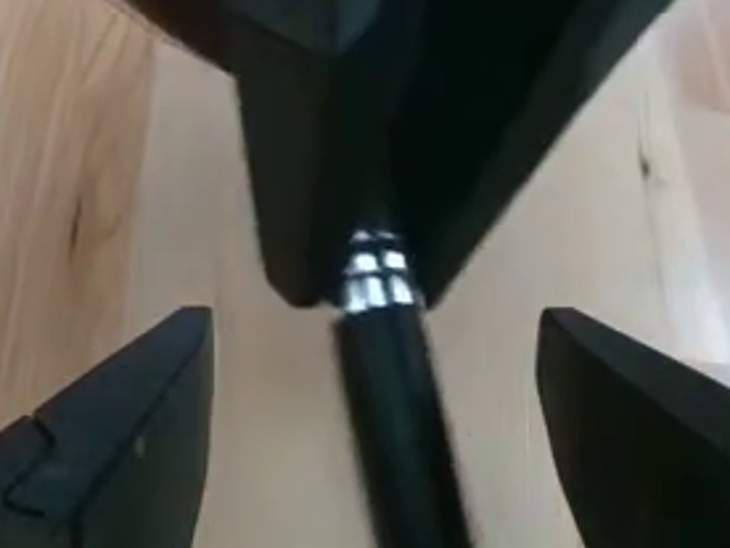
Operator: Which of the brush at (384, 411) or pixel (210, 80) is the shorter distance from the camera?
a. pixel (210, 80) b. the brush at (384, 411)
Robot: b
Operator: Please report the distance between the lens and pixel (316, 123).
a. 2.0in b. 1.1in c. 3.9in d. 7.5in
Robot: c
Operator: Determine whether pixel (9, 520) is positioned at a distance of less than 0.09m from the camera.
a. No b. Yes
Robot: b
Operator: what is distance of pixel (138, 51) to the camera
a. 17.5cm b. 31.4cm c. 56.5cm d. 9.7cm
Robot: a
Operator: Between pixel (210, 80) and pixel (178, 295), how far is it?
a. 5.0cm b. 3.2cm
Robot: a
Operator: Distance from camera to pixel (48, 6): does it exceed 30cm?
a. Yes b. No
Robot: b
